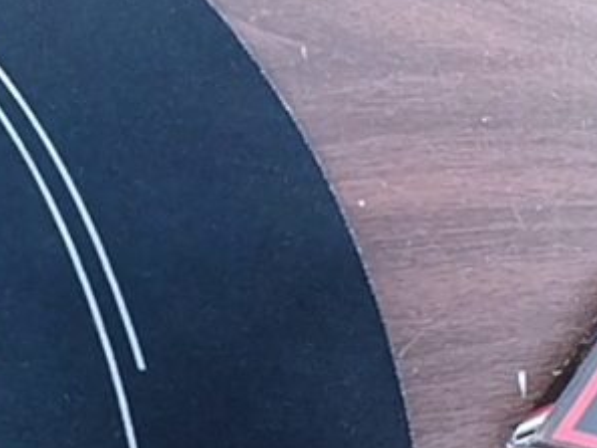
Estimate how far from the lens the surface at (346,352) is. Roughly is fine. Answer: roughly 13 cm
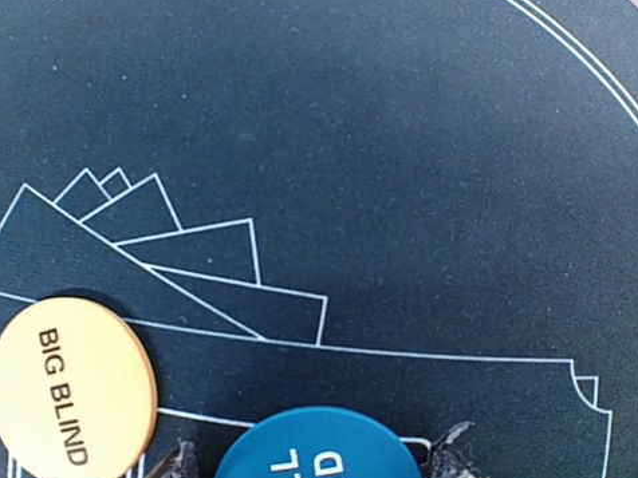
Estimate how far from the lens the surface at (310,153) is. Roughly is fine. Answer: roughly 11 cm
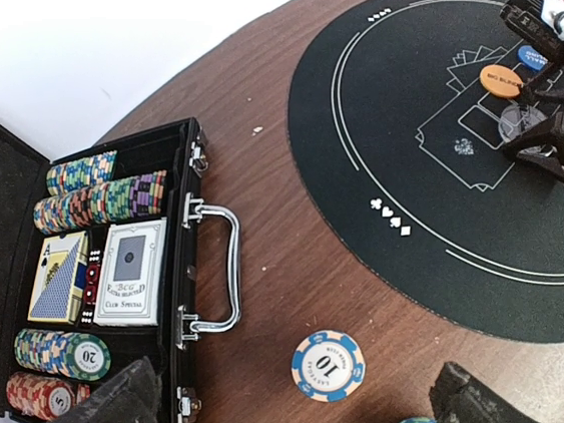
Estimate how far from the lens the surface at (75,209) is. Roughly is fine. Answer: roughly 29 cm
